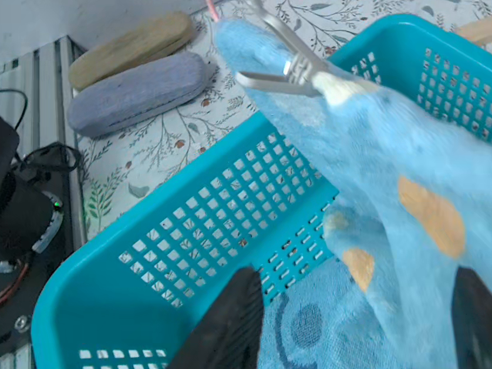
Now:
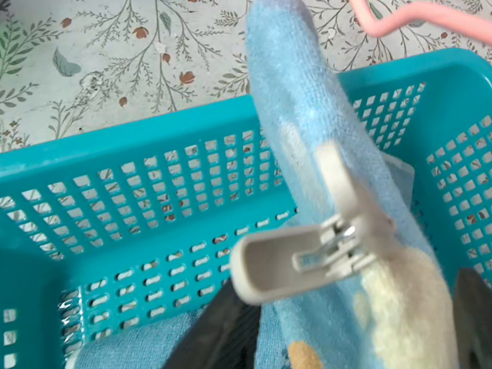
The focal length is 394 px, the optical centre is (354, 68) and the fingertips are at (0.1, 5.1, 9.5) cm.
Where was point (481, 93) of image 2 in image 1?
[413, 36]
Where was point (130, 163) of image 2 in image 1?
[191, 198]
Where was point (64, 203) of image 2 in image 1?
[162, 248]
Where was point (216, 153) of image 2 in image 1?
[246, 170]
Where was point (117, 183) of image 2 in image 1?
[190, 219]
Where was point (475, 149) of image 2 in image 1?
[434, 77]
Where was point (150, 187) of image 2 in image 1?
[214, 216]
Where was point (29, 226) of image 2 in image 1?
[148, 276]
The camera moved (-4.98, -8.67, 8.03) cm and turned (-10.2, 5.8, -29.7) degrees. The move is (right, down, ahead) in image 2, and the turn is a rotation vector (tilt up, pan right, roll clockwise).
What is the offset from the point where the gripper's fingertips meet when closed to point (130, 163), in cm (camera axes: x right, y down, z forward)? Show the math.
In image 1: (191, 198)
Lens distortion: small
Without the rotation = (191, 198) rotated by (10.2, -5.8, 29.7) degrees = (121, 22)
Disparity in y = 22 − 163 = -141 px
Pixels from centre = 22 − 68 = -46 px
Depth = (focal length × move down − pixels from centre × move ahead) / disparity = (394 × (-8.67) − (-46) × 8.03) / (-141) = (-3415.98 − (-369.38)) / (-141) = -3046.6 / (-141) = 21.6 cm
Right of the camera ≈ -12.3 cm
Down from the camera ≈ 4.9 cm
From the fingertips = (right, down, depth) − fingertips = (-12.3, 4.9, 21.6) − (0.1, 5.1, 9.5) = (-12.4, -0.2, 12.1) cm
Between the fingers? no
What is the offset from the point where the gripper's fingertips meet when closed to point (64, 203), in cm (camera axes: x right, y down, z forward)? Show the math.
In image 1: (162, 248)
Lens distortion: small
Without the rotation = (162, 248) rotated by (10.2, -5.8, 29.7) degrees = (71, 52)
Disparity in y = 52 − 203 = -151 px
Pixels from centre = 52 − 68 = -16 px
Depth = (focal length × move down − pixels from centre × move ahead) / disparity = (394 × (-8.67) − (-16) × 8.03) / (-151) = (-3415.98 − (-128.48)) / (-151) = -3287.5 / (-151) = 21.8 cm
Right of the camera ≈ -16.1 cm
Down from the camera ≈ 7.0 cm
From the fingertips = (right, down, depth) − fingertips = (-16.1, 7.0, 21.8) − (0.1, 5.1, 9.5) = (-16.2, 1.9, 12.3) cm
Between the fingers? no
